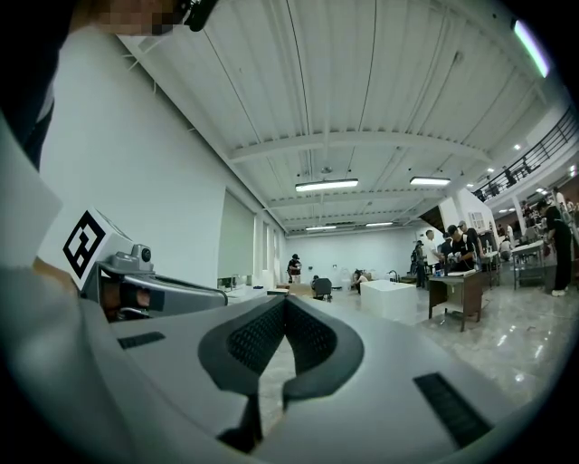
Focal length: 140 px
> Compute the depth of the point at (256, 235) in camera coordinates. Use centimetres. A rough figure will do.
About 344 cm.
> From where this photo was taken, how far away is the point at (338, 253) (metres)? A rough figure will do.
The depth is 4.72 m.
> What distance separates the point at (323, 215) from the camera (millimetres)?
Its depth is about 4444 mm.
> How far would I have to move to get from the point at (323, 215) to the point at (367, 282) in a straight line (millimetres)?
Around 2444 mm.
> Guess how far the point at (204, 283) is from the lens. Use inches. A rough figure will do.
About 58 in.
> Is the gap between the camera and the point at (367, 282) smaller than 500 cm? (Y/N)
Y
